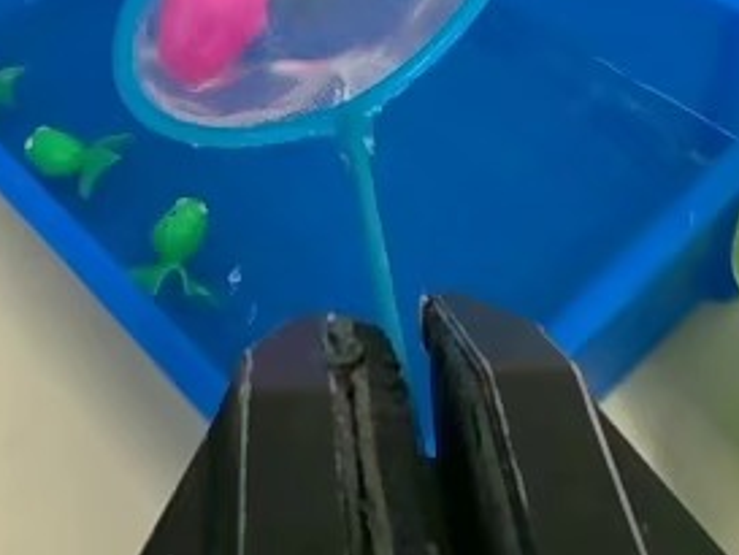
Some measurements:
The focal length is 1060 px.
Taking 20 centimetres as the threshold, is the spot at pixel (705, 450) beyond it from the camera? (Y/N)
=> Y.
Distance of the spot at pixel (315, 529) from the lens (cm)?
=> 6.2
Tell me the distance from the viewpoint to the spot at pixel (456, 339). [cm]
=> 8.0
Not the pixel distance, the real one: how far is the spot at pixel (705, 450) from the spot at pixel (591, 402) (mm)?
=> 231
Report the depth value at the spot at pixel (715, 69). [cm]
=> 31.6
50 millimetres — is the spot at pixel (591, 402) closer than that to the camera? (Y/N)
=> N.
